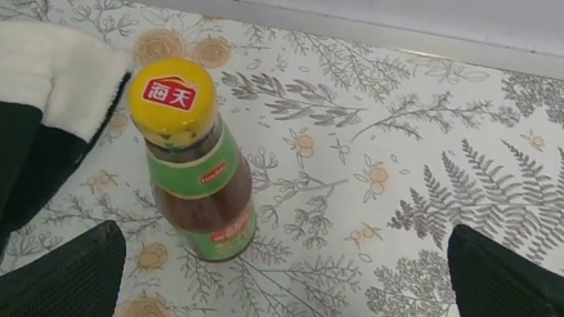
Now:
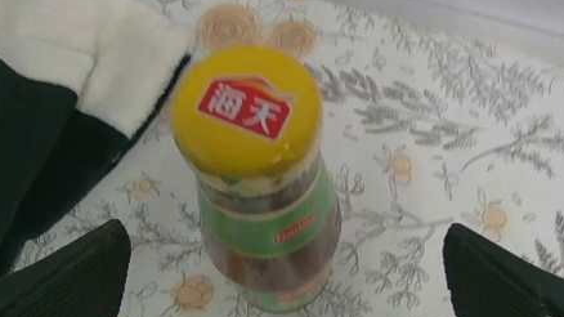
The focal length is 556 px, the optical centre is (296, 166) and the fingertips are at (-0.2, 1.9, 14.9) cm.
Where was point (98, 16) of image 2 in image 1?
[52, 48]
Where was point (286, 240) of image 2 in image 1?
[208, 182]
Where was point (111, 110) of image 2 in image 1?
[70, 121]
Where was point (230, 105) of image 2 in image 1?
[161, 93]
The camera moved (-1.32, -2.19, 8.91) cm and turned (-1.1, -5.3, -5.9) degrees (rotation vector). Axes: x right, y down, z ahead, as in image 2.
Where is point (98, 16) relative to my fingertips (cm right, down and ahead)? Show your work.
Match in image 1: (52, 48)
Lens distortion: small
Corrected for the turn = (52, 48) rotated by (1.1, 5.3, 5.9) degrees = (123, 20)
Parallax in x = 123 − 98 = 25 px
Pixels from centre = 123 − 296 = -173 px
Depth = (focal length × move right − pixels from centre × move ahead) ÷ parallax = (556 × (-1.32) − (-173) × 8.91) ÷ 25 = (-733.92 − (-1541.43)) ÷ 25 = 807.51 ÷ 25 = 32.3 cm
Right of the camera ≈ -11.6 cm
Down from the camera ≈ -8.8 cm
From the fingertips = (right, down, depth) − fingertips = (-11.6, -8.8, 32.3) − (-0.2, 1.9, 14.9) = (-11.4, -10.7, 17.4) cm
Between the fingers? no
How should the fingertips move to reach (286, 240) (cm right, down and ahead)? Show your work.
Match in image 1: (208, 182)
Lens distortion: small
Corrected for the turn = (208, 182) rotated by (1.1, 5.3, 5.9) degrees = (259, 165)
Parallax in y = 165 − 240 = -75 px
Pixels from centre = 165 − 166 = -1 px
Depth = (focal length × move down − pixels from centre × move ahead) ÷ parallax = (556 × (-2.19) − (-1) × 8.91) ÷ (-75) = (-1217.64 − (-8.91)) ÷ (-75) = -1208.73 ÷ (-75) = 16.1 cm
Right of the camera = (x − centre x) × depth ÷ focal length = (286 − 296) × 16.1 ÷ 556 = -0.3 cm
Down from the camera = (y − centre y) × depth ÷ focal length = (240 − 166) × 16.1 ÷ 556 = 2.1 cm
From the fingertips = (right, down, depth) − fingertips = (-0.3, 2.1, 16.1) − (-0.2, 1.9, 14.9) = (-0.1, 0.2, 1.2) cm
Between the fingers? maybe
